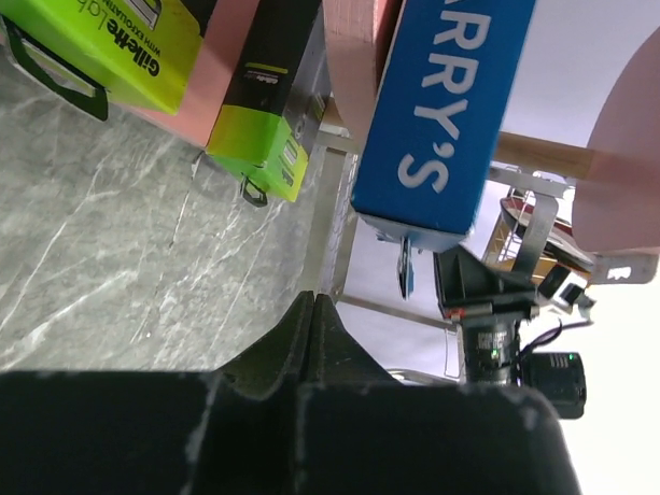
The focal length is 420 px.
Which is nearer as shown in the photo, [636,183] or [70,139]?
[70,139]

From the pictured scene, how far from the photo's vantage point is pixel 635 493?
0.84 m

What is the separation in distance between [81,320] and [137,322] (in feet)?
0.22

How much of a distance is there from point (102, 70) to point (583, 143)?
79.6 cm

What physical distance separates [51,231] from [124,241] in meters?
0.07

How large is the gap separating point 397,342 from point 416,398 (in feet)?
3.17

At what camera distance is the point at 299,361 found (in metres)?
0.09

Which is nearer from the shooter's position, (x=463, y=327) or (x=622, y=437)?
(x=463, y=327)

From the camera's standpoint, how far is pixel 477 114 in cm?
10.6

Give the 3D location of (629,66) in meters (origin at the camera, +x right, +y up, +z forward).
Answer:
(0.260, 0.157, 0.361)

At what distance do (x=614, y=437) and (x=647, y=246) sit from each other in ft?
2.74

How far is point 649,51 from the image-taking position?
0.33 m

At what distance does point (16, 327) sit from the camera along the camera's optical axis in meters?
0.26

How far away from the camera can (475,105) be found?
4.20 inches

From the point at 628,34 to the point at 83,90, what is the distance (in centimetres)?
57.2

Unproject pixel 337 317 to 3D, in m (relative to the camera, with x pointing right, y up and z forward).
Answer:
(0.002, -0.020, 0.118)

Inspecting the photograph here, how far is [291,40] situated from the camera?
350 millimetres

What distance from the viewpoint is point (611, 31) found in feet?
1.61

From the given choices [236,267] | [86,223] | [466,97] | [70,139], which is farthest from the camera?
[236,267]

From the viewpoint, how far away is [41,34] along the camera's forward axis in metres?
0.16

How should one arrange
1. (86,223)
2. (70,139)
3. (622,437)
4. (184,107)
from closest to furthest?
(70,139) → (86,223) → (184,107) → (622,437)

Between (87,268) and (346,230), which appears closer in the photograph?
(87,268)

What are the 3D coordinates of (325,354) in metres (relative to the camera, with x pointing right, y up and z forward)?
(-0.001, -0.023, 0.089)
